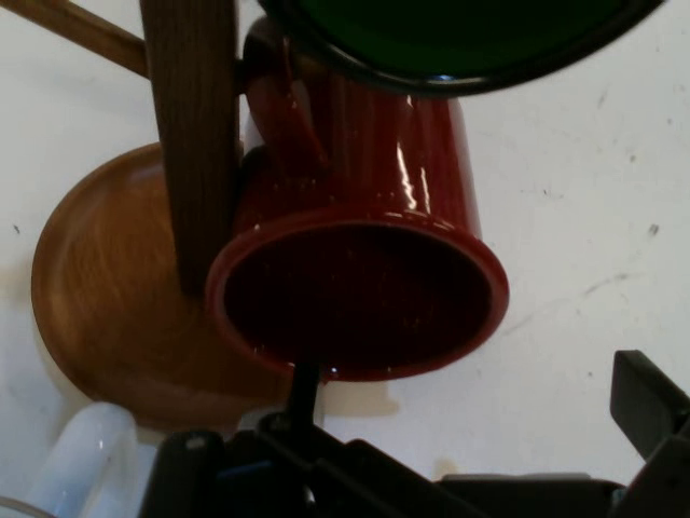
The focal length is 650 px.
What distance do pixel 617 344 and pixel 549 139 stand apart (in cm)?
12.9

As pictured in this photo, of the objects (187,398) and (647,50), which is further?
(647,50)

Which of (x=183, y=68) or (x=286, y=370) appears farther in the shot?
(x=286, y=370)

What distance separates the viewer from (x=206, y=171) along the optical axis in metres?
0.210

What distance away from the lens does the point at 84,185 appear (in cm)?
30.2

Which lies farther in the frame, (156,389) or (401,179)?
(156,389)

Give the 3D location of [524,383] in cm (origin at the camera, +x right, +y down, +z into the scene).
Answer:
(8.4, 5.9, 30.7)

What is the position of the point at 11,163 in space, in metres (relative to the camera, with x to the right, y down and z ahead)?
(-0.167, -0.047, 0.328)

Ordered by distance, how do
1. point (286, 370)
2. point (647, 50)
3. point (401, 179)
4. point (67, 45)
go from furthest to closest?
1. point (647, 50)
2. point (67, 45)
3. point (286, 370)
4. point (401, 179)

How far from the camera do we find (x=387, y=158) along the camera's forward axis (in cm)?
20.1

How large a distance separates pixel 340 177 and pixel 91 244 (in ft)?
0.499

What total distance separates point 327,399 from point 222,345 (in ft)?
0.171

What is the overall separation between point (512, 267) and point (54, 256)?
0.721 ft

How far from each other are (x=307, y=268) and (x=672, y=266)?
0.207m

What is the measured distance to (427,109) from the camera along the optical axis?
0.737 ft

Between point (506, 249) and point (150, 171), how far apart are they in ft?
0.605

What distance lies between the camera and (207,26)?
0.163 m

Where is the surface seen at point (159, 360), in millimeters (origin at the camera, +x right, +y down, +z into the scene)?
(-79, 43, 278)

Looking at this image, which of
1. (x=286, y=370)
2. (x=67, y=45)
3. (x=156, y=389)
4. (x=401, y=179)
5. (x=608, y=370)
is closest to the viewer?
(x=401, y=179)

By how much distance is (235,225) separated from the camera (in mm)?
212

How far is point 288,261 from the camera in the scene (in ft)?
0.887

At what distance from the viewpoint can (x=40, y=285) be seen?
0.921ft

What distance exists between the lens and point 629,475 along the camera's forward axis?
0.292 metres
